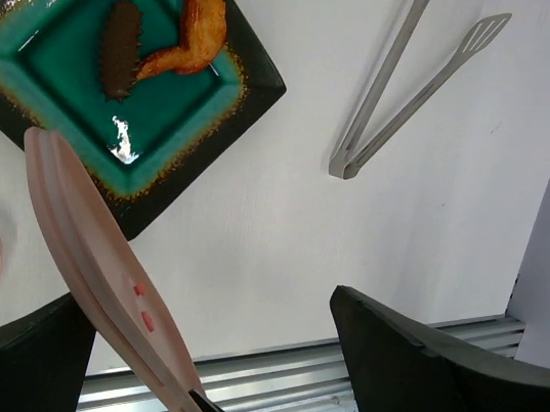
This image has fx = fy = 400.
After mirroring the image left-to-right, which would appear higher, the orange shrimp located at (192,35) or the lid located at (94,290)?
the orange shrimp

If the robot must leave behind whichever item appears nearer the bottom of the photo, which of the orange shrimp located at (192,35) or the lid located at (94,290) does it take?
the orange shrimp

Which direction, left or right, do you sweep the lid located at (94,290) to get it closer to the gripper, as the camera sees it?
right

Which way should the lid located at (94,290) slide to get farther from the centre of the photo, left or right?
left

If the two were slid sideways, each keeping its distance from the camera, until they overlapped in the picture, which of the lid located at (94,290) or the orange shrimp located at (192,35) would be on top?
the lid

